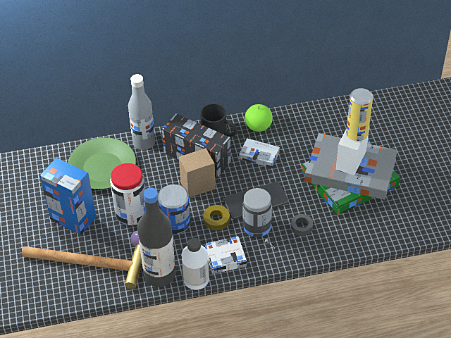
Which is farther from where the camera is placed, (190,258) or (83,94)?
(83,94)

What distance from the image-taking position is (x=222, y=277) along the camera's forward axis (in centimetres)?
238.9

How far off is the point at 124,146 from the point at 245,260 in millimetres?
486

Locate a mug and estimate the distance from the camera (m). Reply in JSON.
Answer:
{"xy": [216, 119], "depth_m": 2.693}

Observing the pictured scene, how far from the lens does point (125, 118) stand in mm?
2984

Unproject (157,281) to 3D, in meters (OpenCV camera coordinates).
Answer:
(-0.158, 0.261, 2.356)

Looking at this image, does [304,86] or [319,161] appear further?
[304,86]

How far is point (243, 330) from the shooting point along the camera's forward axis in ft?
10.746

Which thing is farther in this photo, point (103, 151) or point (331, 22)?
point (331, 22)

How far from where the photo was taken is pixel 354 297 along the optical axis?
3351mm

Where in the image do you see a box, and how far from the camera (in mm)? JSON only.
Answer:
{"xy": [68, 196], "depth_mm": 2371}

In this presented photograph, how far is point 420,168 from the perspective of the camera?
259.8cm

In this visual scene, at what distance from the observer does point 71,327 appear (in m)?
3.292

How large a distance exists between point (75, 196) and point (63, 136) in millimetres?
647

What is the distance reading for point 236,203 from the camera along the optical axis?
8.277 feet

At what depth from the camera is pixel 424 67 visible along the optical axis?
3.097m

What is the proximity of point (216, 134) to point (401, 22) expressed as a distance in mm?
735

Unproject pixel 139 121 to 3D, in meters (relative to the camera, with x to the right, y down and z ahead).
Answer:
(-0.219, -0.121, 2.572)

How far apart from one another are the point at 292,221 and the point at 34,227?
0.632m
